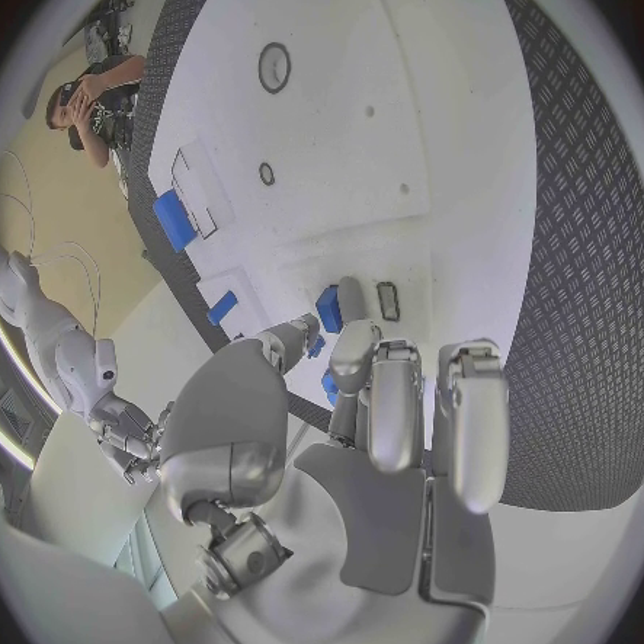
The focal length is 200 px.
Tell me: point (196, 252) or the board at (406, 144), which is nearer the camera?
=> The board at (406, 144).
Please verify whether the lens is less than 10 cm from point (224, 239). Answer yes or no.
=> No.
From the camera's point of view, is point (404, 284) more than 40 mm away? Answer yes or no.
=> Yes.
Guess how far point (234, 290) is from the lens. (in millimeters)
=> Roughly 212 mm.
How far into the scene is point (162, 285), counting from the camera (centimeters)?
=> Roughly 110.3 cm.
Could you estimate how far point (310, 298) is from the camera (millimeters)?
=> Roughly 158 mm.
